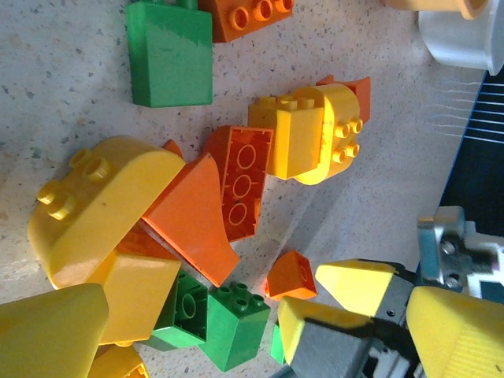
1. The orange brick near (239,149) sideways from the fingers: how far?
Left: 0.9 cm
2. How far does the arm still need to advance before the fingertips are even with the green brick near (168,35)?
6.5 cm
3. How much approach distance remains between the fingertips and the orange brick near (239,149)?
7.9 cm
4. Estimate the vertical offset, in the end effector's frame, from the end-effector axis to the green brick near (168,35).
Up: 7.2 cm
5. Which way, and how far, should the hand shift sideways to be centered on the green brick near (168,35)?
Left: 3.5 cm
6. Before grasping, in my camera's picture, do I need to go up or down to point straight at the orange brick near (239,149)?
Up
